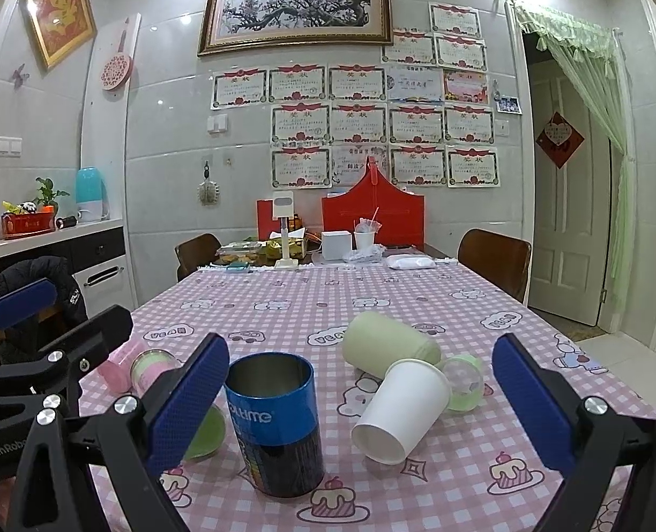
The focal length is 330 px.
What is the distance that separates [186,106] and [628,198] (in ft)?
8.562

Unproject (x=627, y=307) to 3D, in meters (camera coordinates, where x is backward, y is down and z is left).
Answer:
(-1.543, 0.331, -1.998)

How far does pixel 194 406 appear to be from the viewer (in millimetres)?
85

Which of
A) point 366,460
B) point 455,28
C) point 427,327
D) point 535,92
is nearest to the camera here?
point 366,460

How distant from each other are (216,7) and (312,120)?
86.4 cm

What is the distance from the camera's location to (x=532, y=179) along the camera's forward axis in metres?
1.430

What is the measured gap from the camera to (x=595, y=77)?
1237 mm

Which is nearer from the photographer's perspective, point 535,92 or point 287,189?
point 287,189

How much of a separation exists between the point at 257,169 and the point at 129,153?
74.3cm

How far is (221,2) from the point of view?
4.106 ft

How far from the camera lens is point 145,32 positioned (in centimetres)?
129.1

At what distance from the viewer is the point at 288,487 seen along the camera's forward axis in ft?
0.695

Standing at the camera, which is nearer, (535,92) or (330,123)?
(330,123)

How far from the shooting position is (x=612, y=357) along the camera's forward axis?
139.0 centimetres

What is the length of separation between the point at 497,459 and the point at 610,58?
7.831 feet

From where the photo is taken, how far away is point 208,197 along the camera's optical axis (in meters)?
1.495

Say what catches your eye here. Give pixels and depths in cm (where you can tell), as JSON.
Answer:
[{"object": "white paper cup", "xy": [404, 408], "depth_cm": 25.9}, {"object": "pale green cup", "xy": [388, 349], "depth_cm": 36.6}, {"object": "small clear green lid", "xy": [461, 384]}]

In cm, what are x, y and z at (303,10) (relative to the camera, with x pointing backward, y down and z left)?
(-126.3, -123.8, 15.2)
